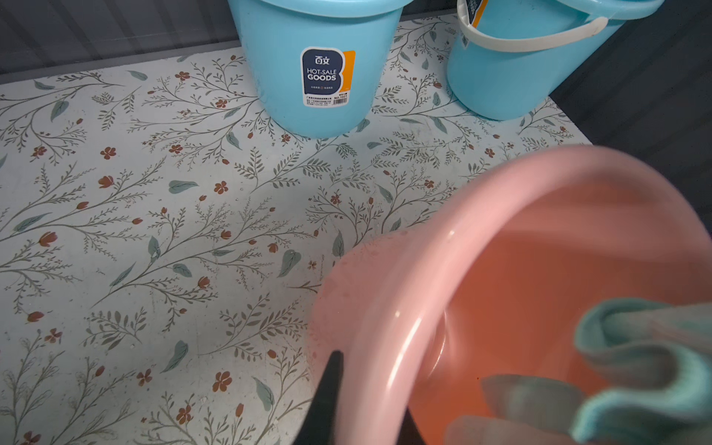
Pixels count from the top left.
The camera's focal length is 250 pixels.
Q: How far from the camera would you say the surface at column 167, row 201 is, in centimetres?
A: 29.3
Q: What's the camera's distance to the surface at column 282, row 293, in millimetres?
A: 272
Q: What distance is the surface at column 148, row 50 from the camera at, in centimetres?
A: 39.8
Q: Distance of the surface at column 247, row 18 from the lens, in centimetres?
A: 22.3
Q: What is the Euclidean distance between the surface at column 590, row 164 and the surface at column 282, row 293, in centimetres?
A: 26.3
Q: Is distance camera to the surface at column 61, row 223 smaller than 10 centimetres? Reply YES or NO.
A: NO.
